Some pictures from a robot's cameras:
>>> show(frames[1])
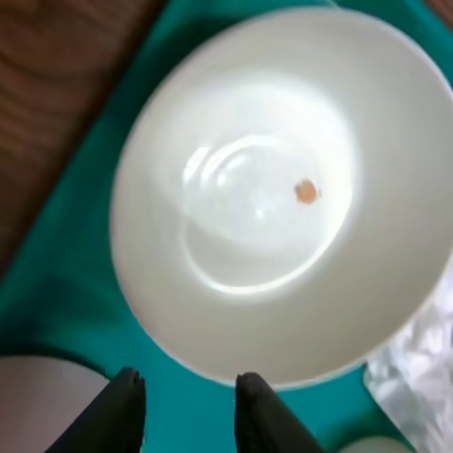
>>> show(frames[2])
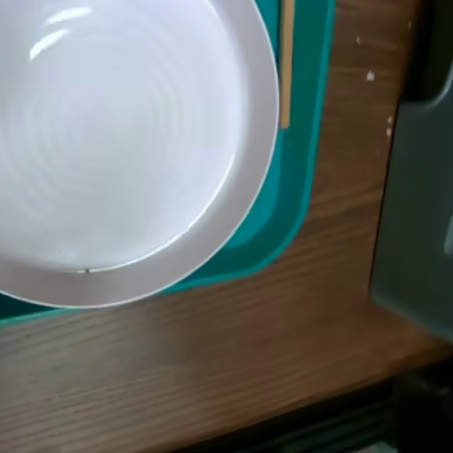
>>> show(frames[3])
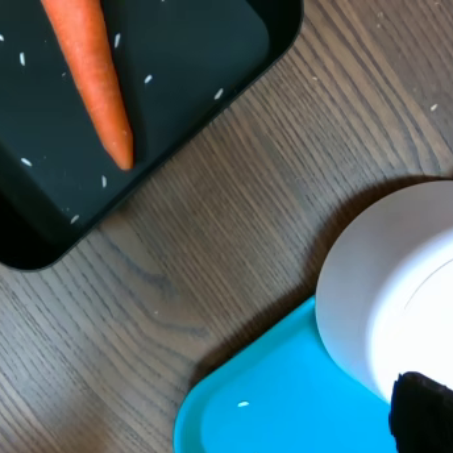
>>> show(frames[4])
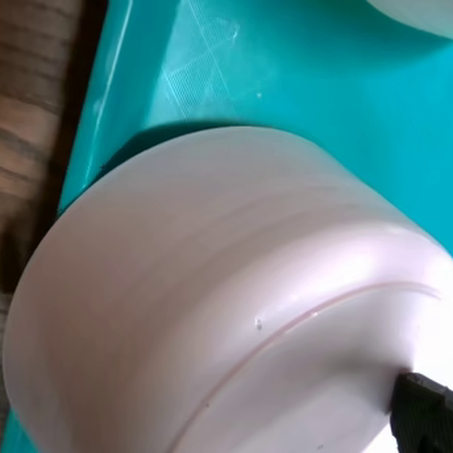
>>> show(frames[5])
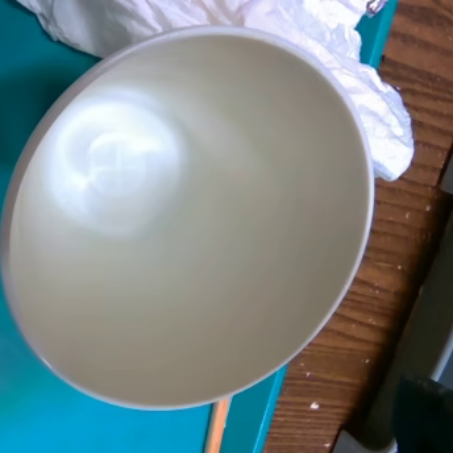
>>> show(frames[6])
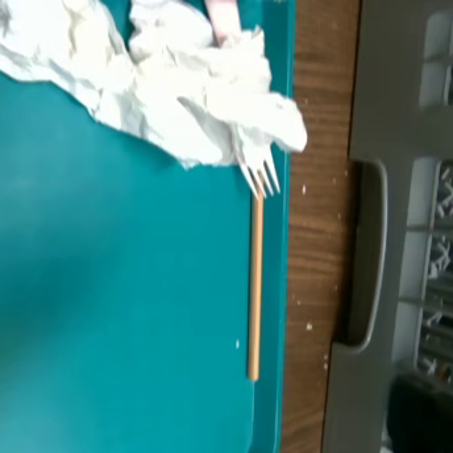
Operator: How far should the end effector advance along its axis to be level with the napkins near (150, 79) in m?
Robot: 0.157
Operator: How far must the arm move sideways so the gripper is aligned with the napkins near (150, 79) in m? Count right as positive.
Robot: -0.020
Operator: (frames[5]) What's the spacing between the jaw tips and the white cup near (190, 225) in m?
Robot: 0.052
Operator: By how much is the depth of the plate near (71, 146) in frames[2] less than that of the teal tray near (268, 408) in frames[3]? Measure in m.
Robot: 0.033
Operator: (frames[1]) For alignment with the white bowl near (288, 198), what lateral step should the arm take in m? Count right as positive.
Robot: 0.039
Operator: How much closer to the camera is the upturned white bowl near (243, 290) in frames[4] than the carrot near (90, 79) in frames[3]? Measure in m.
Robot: 0.140
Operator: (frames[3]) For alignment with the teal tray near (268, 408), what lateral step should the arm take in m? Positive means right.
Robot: 0.045
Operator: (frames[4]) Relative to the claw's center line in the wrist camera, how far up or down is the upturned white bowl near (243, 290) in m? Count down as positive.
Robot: -0.035
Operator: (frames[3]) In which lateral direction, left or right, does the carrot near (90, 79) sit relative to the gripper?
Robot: left
